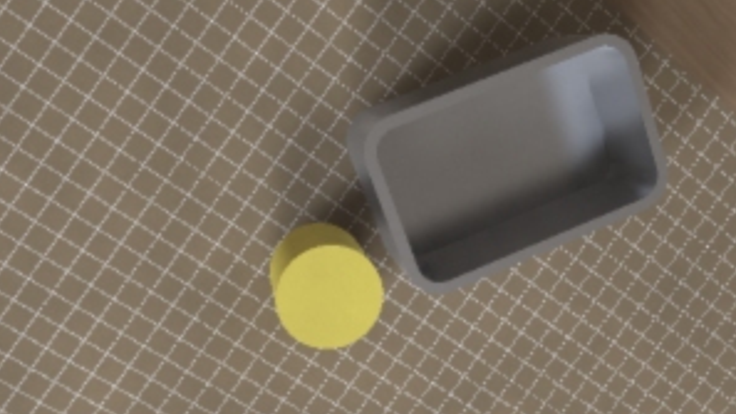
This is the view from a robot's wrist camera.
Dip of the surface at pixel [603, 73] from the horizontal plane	90 degrees
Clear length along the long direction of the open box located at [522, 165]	98 mm
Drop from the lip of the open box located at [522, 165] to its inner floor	41 mm
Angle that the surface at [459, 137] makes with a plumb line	90 degrees
